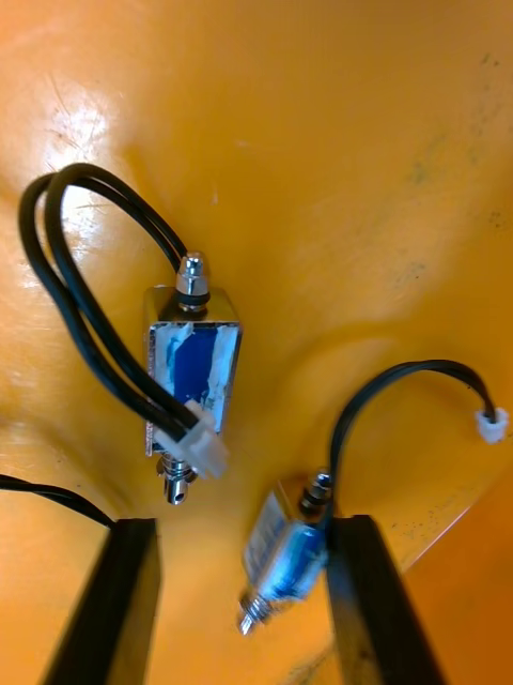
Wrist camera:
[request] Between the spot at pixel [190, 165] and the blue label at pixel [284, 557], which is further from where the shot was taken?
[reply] The blue label at pixel [284, 557].
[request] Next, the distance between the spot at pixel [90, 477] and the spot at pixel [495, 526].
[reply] 107 millimeters.
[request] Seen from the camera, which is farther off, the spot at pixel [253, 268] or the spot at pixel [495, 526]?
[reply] The spot at pixel [495, 526].
